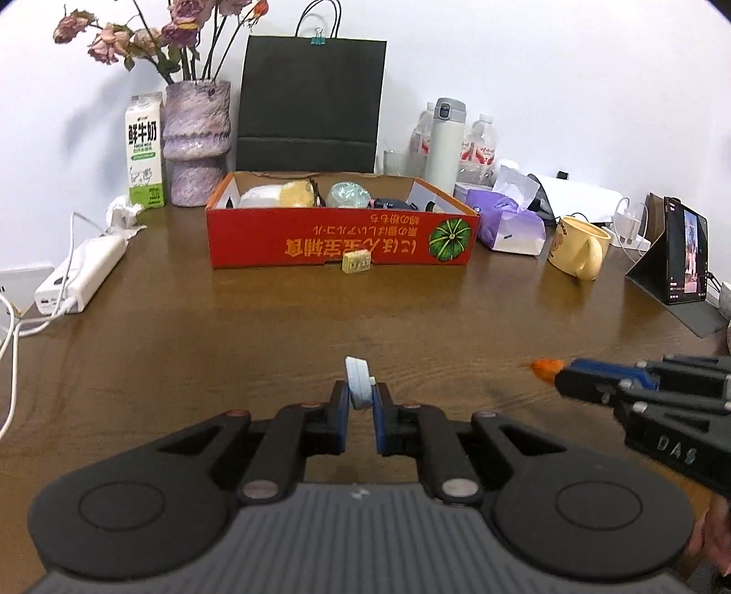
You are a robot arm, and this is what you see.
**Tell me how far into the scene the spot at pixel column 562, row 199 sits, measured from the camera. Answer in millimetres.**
717 millimeters.

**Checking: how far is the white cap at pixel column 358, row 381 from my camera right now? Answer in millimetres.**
141 millimeters.

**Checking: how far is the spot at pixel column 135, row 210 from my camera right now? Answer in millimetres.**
423 millimeters.

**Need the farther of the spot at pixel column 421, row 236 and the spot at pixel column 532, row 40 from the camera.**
The spot at pixel column 532, row 40.

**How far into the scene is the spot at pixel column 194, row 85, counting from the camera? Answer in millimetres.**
439 millimeters.

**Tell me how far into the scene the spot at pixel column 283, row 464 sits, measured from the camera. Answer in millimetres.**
67 millimeters.

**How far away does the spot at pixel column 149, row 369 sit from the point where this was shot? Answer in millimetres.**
221 millimeters.

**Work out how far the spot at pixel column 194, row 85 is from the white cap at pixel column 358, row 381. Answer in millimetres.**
577 millimeters.

